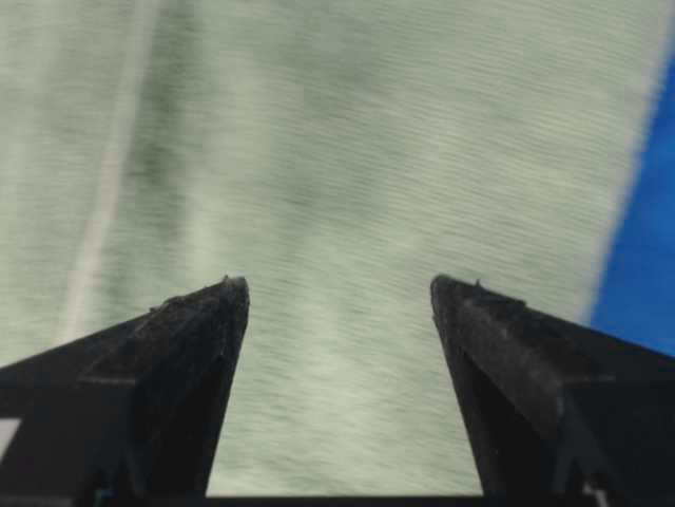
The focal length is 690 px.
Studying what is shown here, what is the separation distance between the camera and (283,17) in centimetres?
24.0

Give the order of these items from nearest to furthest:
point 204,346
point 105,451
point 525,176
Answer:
1. point 105,451
2. point 204,346
3. point 525,176

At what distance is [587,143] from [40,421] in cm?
20.0

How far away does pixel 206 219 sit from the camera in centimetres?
24.8

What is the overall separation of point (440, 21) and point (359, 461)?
6.16 inches

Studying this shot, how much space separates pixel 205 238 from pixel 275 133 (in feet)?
0.149

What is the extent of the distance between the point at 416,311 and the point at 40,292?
0.138 m

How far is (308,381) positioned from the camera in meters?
0.249

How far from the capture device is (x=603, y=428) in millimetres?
79

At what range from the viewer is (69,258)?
9.92 inches

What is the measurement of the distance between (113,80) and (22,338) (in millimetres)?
101

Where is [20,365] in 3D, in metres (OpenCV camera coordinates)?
(-0.043, 0.014, 0.094)

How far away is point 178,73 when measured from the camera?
0.244 metres

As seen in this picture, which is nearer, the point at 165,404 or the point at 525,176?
the point at 165,404

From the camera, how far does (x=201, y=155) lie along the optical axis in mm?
246

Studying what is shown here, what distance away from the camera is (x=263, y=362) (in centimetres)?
25.1

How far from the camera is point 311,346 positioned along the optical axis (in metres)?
0.248

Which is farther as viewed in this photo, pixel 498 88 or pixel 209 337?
pixel 498 88

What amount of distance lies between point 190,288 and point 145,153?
51mm

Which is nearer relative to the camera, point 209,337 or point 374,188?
point 209,337

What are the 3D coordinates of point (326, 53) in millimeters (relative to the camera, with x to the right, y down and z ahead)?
(-2, -73, 239)

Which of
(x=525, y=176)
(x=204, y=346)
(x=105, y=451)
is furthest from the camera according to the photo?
(x=525, y=176)

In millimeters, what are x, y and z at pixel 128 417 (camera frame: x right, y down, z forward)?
(-26, 20, 87)
